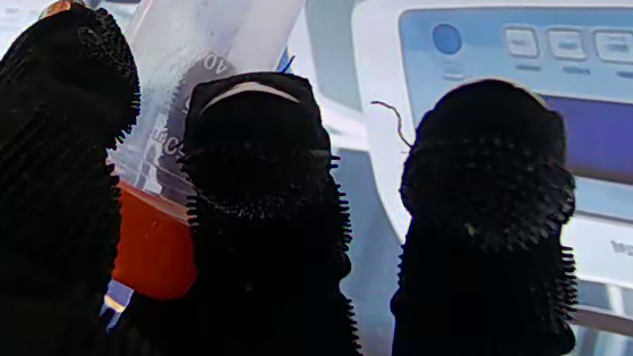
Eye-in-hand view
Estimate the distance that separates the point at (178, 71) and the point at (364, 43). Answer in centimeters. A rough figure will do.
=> 50
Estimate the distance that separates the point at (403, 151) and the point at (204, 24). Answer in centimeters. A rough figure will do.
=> 47
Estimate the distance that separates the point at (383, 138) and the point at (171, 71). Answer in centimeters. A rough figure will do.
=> 48
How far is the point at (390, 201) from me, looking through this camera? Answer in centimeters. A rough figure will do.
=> 58
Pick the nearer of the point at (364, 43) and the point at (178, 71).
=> point at (178, 71)
